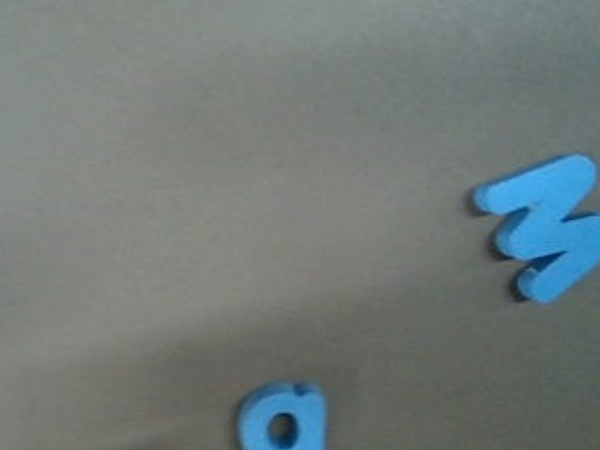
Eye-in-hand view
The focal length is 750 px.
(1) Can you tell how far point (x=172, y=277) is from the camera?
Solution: Approximately 21 cm.
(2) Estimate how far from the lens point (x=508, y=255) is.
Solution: Its depth is about 23 cm.
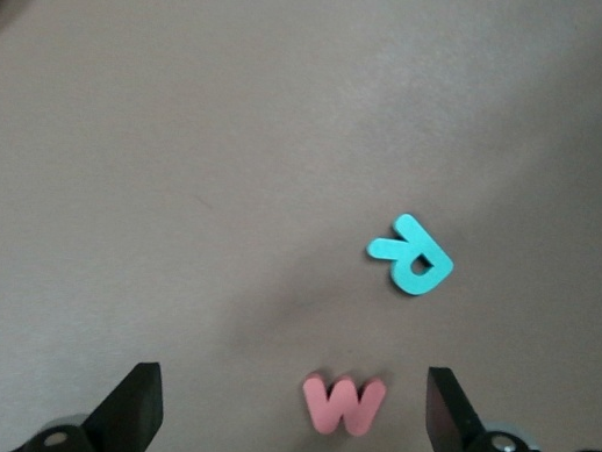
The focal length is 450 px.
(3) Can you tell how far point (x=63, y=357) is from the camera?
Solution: Approximately 21 cm.
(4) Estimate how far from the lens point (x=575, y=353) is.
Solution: Its depth is about 20 cm.
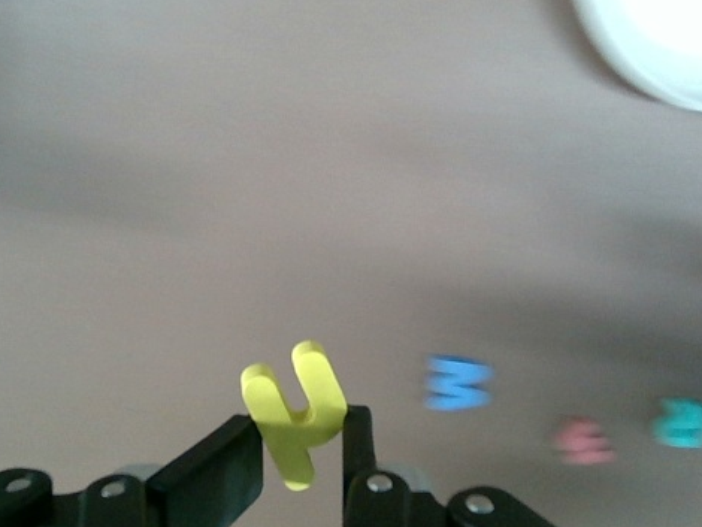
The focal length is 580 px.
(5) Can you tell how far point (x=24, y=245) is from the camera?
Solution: Approximately 35 cm.
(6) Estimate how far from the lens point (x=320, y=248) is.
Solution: Its depth is about 36 cm.
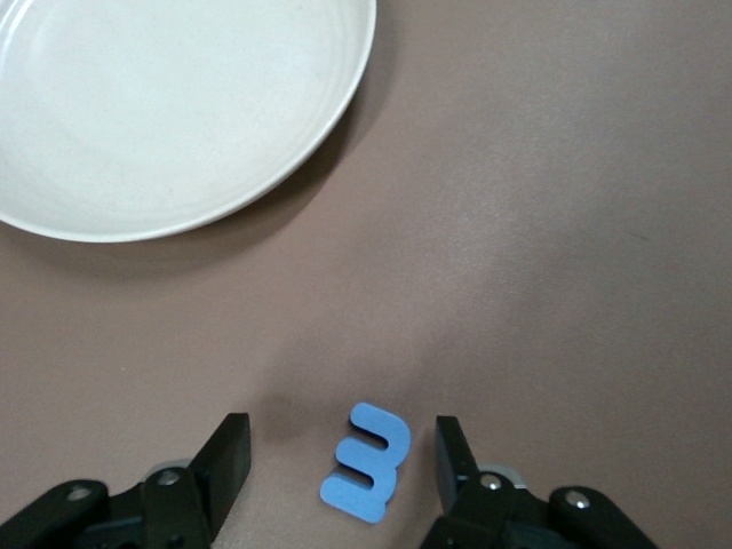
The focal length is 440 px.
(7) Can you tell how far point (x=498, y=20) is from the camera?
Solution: Approximately 21 cm.
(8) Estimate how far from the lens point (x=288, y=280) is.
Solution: Its depth is about 18 cm.
